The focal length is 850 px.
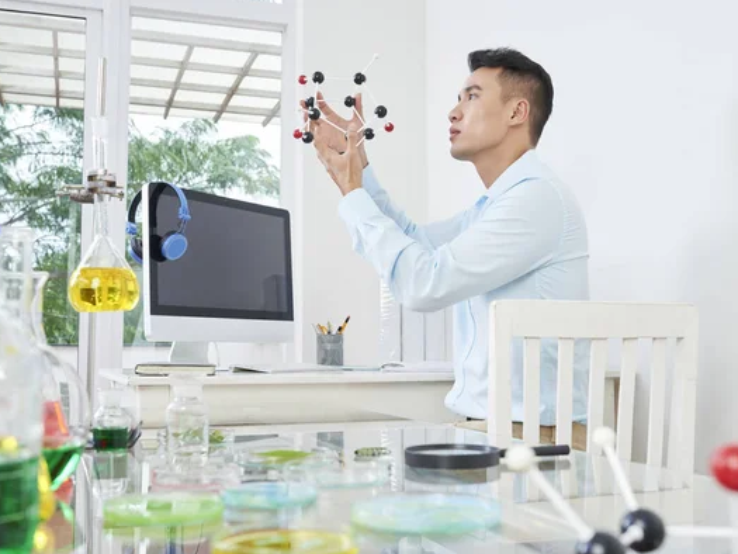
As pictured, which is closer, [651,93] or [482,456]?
[482,456]

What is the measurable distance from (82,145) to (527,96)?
1.81m

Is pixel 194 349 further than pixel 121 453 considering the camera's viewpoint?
Yes

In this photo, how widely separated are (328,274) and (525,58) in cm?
132

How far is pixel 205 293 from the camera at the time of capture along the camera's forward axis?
2.24 metres

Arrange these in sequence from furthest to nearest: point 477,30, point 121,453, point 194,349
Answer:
point 477,30, point 194,349, point 121,453

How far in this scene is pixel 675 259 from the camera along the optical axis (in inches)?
75.6

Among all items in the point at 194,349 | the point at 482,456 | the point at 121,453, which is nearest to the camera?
the point at 482,456

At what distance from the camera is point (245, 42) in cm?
338

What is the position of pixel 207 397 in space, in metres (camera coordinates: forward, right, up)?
(1.77, -0.34, -0.25)

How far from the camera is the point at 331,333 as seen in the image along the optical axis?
2569 mm

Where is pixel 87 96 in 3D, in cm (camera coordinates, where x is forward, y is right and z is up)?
(313, -103, 66)

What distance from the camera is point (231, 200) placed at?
7.82ft

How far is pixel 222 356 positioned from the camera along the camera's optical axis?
10.5 ft

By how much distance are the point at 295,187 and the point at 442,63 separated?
28.5 inches

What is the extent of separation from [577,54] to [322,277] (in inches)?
49.1

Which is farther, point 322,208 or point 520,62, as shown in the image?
point 322,208

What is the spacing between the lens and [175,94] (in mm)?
3242

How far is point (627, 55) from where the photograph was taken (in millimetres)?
2105

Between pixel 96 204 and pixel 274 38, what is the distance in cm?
254

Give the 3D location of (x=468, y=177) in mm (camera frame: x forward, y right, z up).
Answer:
(2981, 350, 348)

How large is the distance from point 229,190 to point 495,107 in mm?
1535

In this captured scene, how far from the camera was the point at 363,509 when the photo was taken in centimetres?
56
